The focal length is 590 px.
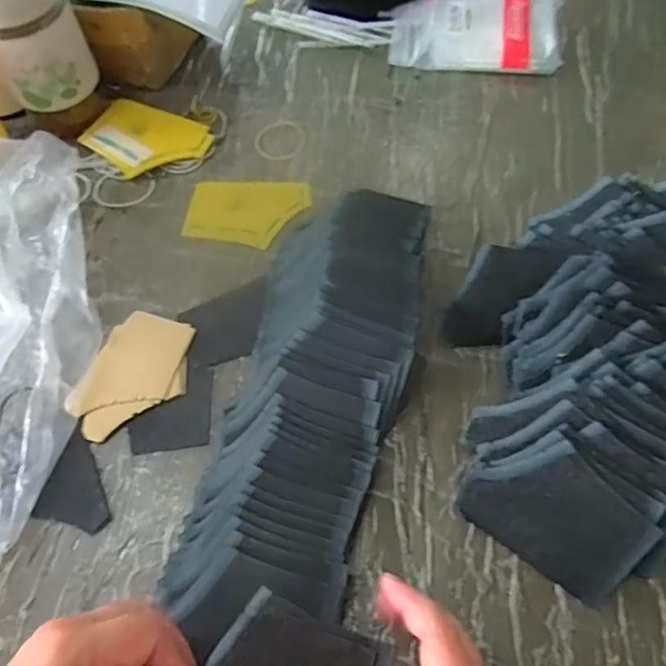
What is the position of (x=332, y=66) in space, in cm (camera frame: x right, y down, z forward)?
(0.0, -27.4, 60.9)

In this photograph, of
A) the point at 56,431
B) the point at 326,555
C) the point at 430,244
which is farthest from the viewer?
the point at 430,244

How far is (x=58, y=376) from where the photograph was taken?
418 millimetres

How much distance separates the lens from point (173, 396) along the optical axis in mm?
432

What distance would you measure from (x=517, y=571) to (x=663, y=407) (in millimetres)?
139

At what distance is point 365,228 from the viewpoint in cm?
46.1

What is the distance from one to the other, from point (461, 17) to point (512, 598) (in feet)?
1.77

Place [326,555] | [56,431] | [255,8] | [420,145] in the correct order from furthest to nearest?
[255,8]
[420,145]
[56,431]
[326,555]

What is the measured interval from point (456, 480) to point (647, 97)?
432 millimetres

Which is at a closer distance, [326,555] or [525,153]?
[326,555]

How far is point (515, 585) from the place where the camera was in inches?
14.37

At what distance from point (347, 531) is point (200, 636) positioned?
0.342ft

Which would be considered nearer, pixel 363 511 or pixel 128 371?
pixel 363 511

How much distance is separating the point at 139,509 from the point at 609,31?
640 millimetres

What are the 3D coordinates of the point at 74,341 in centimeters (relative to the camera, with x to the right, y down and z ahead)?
(-19.2, 0.6, 44.0)

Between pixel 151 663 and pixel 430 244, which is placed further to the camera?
pixel 430 244

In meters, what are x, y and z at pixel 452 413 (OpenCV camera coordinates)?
(0.086, 0.058, 0.425)

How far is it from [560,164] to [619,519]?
32.3 cm

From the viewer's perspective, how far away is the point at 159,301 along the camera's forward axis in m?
0.48

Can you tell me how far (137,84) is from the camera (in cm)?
59.0

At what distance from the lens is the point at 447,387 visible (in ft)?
1.43

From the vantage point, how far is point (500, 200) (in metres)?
0.52

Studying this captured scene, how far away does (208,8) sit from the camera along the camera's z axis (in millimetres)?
628
